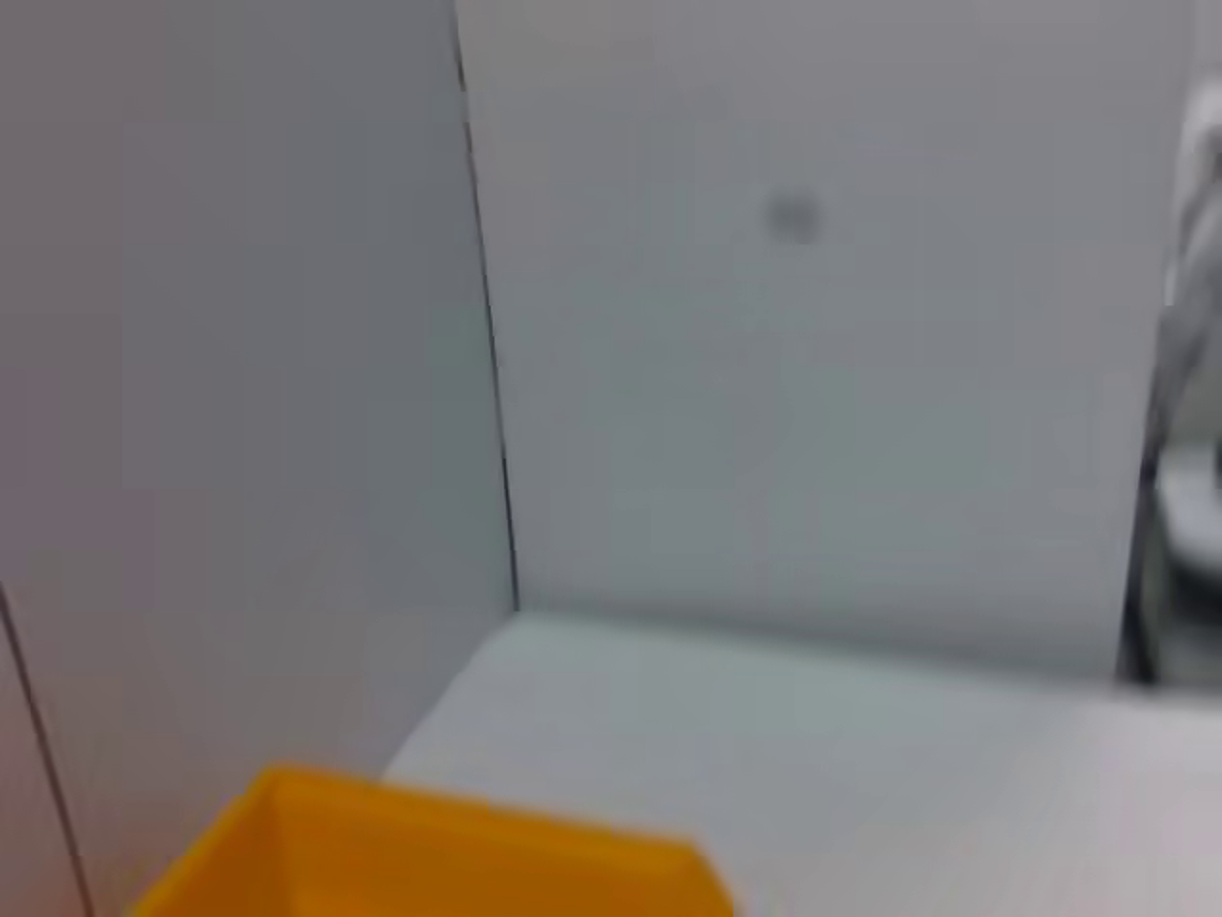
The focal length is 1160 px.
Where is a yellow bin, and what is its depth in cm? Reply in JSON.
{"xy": [316, 845], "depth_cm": 47.6}
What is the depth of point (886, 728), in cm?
64.3
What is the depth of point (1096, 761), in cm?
60.7
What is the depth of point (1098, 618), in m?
0.72
